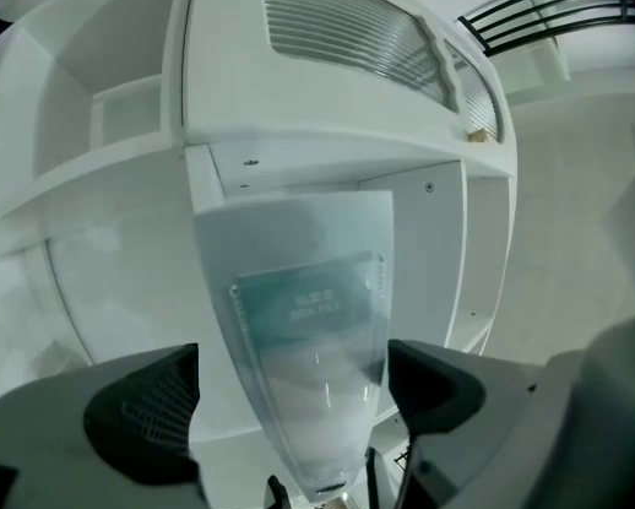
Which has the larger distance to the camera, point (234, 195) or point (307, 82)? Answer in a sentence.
Out of point (234, 195) and point (307, 82), the one further from the camera is point (234, 195).
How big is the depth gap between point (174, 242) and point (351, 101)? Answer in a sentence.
Point (174, 242) is farther from the camera than point (351, 101) by 171 mm.
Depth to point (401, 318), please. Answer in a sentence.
Point (401, 318) appears at a camera distance of 395 mm.
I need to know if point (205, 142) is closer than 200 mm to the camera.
yes
